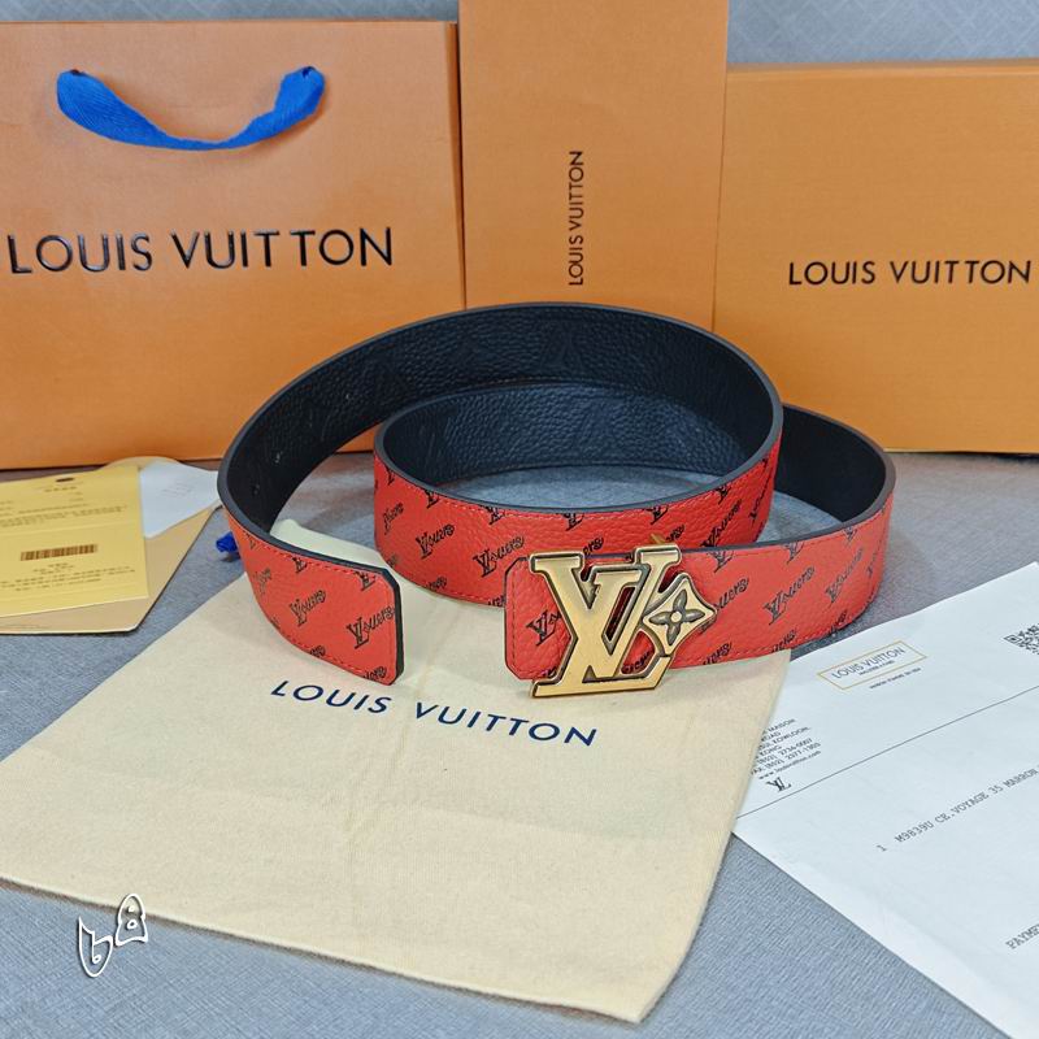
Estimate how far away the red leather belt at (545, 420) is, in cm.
48.5
